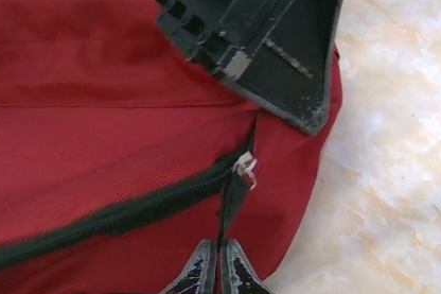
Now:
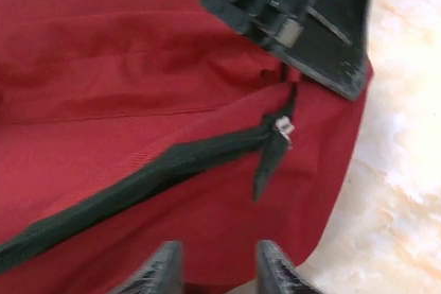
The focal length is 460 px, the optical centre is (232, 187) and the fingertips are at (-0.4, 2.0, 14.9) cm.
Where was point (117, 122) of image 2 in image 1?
[72, 112]
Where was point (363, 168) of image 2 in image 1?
[336, 168]
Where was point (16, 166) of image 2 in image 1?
out of view
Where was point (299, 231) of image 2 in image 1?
[269, 239]
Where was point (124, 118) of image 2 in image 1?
[80, 108]
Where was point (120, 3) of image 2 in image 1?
out of view
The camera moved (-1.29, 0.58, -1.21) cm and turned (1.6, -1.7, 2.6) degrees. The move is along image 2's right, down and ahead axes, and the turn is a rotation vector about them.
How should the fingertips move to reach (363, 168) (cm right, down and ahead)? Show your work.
In image 1: (336, 168)
Lens distortion: small
With the camera's turn undone = (336, 168) rotated by (-1.6, 1.7, -2.6) degrees = (350, 176)
Parallax in x = 350 - 363 = -13 px
Pixels from centre = 350 - 232 = 118 px
Depth = (focal length · move right - pixels from centre · move ahead) / parallax = (460 · (-1.29) - 118 · (-1.21)) / (-13) = (-593.4 - (-142.78)) / (-13) = -450.62 / (-13) = 34.7 cm
Right of the camera = (x - centre x) · depth / focal length = (363 - 232) · 34.7 / 460 = 9.9 cm
Down from the camera = (y - centre y) · depth / focal length = (168 - 187) · 34.7 / 460 = -1.4 cm
Offset = (right, down, depth) - fingertips = (9.9, -1.4, 34.7) - (-0.4, 2.0, 14.9) = (10.3, -3.4, 19.8) cm
Between the fingers? no
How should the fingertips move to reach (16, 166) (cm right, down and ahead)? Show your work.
In image 1: out of view, so can't triangulate
Estimated depth ≈ 26.6 cm
Right of the camera = (x - centre x) · depth / focal length = (16 - 232) · 26.6 / 460 = -12.5 cm
Down from the camera = (y - centre y) · depth / focal length = (166 - 187) · 26.6 / 460 = -1.2 cm
Offset = (right, down, depth) - fingertips = (-12.5, -1.2, 26.6) - (-0.4, 2.0, 14.9) = (-12.1, -3.2, 11.7) cm
Between the fingers? no
